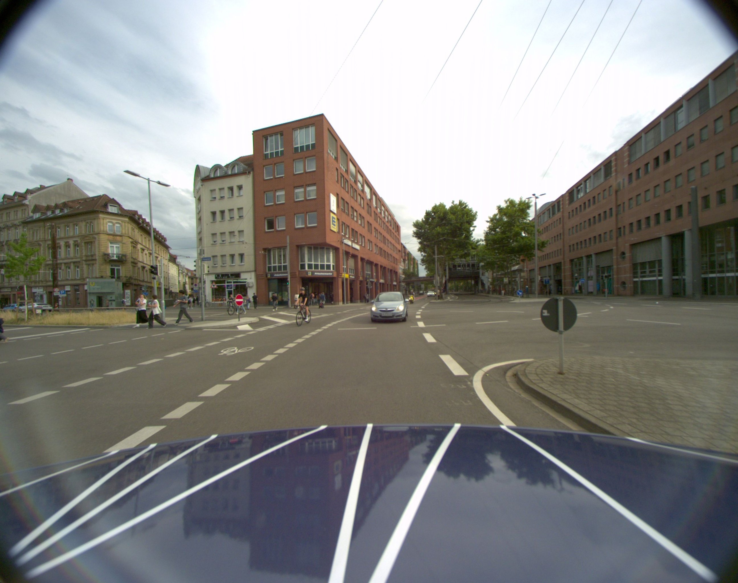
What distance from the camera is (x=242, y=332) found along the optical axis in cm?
1146

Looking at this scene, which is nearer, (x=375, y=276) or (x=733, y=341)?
(x=733, y=341)

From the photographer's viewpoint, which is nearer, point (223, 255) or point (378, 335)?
point (378, 335)

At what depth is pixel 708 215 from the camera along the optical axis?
2349 centimetres

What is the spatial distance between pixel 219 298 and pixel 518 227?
4823 centimetres

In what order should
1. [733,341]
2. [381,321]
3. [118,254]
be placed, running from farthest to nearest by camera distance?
[118,254], [381,321], [733,341]

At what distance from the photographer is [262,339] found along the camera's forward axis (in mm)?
9604

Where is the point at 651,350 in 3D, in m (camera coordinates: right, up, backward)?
(7.28, -1.44, -6.71)

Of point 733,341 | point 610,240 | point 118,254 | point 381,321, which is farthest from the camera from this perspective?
point 118,254

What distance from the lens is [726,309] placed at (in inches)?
568

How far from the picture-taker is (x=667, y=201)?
27.7 m

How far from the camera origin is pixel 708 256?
82.8 ft

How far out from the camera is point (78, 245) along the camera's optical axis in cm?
4273

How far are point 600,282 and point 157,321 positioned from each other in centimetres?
5505

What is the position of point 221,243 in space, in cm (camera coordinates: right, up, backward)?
(-1970, 676, -3429)

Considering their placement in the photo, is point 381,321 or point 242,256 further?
point 242,256

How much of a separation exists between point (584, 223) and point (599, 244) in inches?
242

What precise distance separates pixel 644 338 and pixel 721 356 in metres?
2.07

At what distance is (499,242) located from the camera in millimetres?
45885

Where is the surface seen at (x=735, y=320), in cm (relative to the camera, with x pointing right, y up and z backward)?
(1478, -105, -1050)

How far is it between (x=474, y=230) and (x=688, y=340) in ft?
107

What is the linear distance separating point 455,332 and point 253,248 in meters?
29.8

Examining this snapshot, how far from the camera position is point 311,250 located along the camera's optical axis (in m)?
31.9
